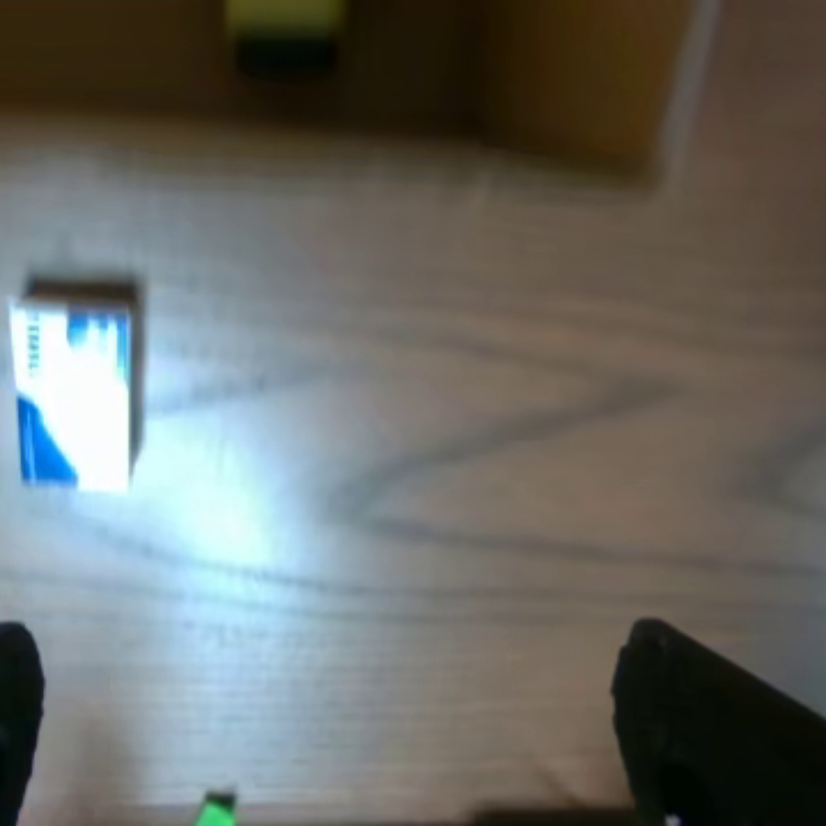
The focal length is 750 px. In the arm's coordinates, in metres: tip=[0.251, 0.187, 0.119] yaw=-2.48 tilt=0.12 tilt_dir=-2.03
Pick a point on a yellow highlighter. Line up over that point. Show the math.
Yellow highlighter: pixel (299, 56)
Spot straight below the gripper: (275, 362)
Gap right in the image: about 0.006 m
Gap up in the image: about 0.080 m
Image right, in the arm's axes = (cos(yaw), sin(yaw)) = (cos(-2.48), sin(-2.48)) = (-0.789, -0.614)
Image up, in the arm's axes = (-sin(yaw), cos(yaw)) = (0.614, -0.789)
Move = gap right * image right + gap up * image up = 0.006 * (-0.789, -0.614) + 0.080 * (0.614, -0.789) = (0.044, -0.067) m
Target = tip + move = (0.251, 0.187) + (0.044, -0.067) = (0.295, 0.120) m
Length of the move = sqrt(0.044^2 + (-0.067)^2) = 0.080 m
Lined up before moving (within 0.02 m)? 0.080 >= 0.02, so no
